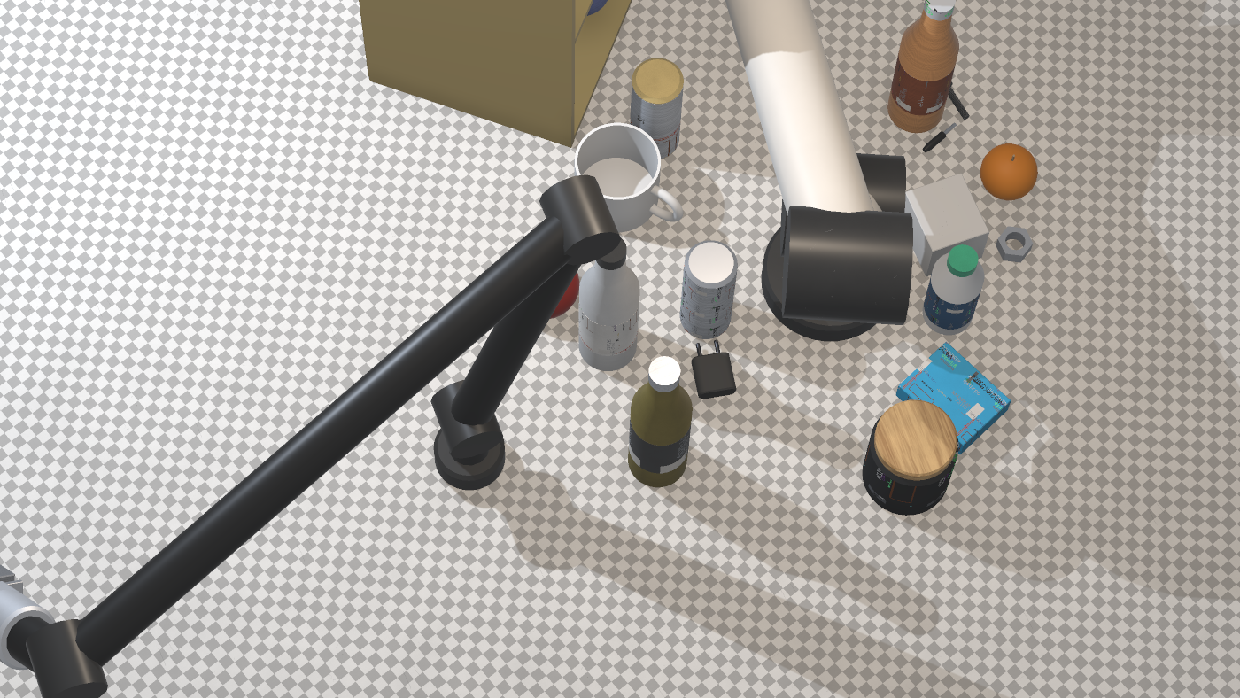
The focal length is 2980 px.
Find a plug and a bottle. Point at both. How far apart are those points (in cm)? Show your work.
Plug: at (713, 373), depth ≈ 303.5 cm
Bottle: at (660, 426), depth ≈ 286.6 cm
Difference across the image ≈ 7.5 cm
Depth difference = 303.5 − 286.6 = 16.9 cm
Total distance = √(difference across the image² + depth difference²) = √(7.5² + 16.9²) = 18.5 cm
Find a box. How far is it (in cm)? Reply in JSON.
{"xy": [944, 220], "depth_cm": 305.9}
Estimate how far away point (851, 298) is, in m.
2.775
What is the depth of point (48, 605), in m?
2.943
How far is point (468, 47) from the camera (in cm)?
303.3
